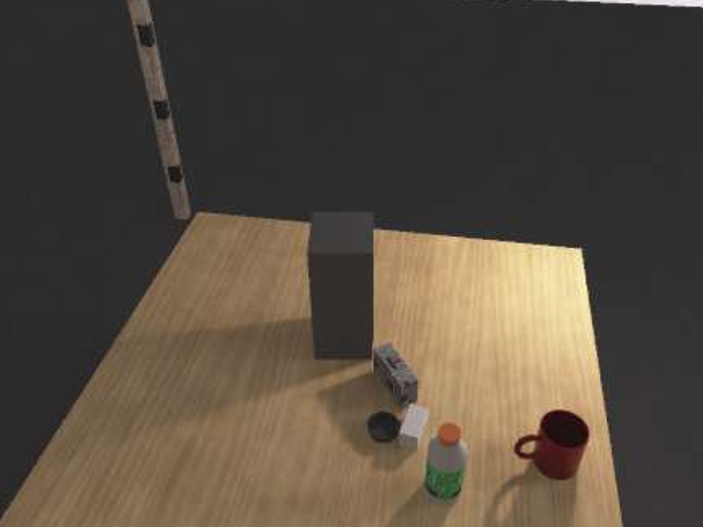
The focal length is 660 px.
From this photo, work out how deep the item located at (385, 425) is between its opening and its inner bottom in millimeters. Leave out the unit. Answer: 12
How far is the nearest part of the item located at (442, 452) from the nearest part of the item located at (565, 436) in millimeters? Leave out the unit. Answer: 86
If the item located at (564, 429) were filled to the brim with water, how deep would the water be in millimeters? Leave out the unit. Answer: 74
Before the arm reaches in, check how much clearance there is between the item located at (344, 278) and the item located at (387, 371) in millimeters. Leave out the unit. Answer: 21
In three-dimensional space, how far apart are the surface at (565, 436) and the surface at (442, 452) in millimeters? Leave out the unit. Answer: 240
